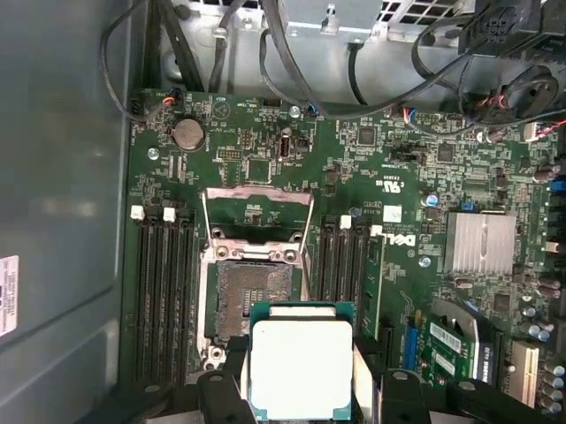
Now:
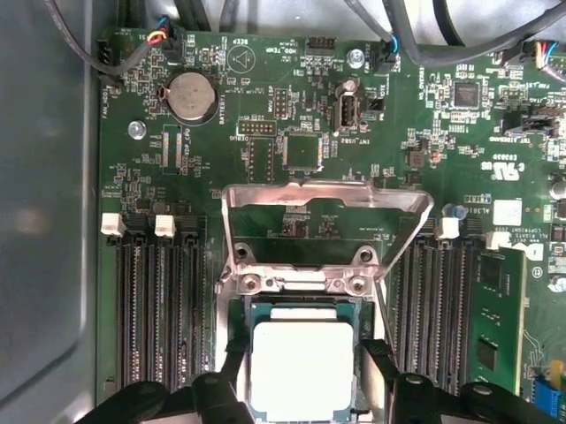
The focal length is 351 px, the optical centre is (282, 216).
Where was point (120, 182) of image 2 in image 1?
[141, 186]
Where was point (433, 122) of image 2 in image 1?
[344, 153]
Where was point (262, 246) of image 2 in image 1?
[230, 229]
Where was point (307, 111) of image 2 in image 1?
[262, 145]
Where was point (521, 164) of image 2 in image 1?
[402, 183]
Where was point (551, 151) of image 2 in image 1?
[422, 175]
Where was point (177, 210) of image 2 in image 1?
[177, 205]
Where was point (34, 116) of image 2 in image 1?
[98, 149]
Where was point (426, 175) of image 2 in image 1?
[339, 188]
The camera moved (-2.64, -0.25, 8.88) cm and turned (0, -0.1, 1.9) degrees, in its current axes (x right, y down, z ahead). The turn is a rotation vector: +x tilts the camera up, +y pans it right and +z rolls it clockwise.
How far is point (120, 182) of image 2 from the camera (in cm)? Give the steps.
In image 1: (141, 186)
Lens distortion: small
Without the rotation = (141, 186) rotated by (0, 0.1, -1.9) degrees = (141, 191)
Parallax in x = 141 - 120 = 21 px
Pixels from centre = 141 - 282 = -141 px
Depth = (focal length × move right - pixels from centre × move ahead) / parallax = (351 × (-2.64) - (-141) × 8.88) / 21 = (-926.64 - (-1252.08)) / 21 = 325.44 / 21 = 15.5 cm
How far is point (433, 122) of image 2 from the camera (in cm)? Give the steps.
In image 1: (344, 153)
Lens distortion: small
Without the rotation = (344, 153) rotated by (0, 0.1, -1.9) degrees = (343, 151)
Parallax in x = 343 - 433 = -90 px
Pixels from centre = 343 - 282 = 61 px
Depth = (focal length × move right - pixels from centre × move ahead) / parallax = (351 × (-2.64) - 61 × 8.88) / (-90) = (-926.64 - 541.68) / (-90) = -1468.32 / (-90) = 16.3 cm
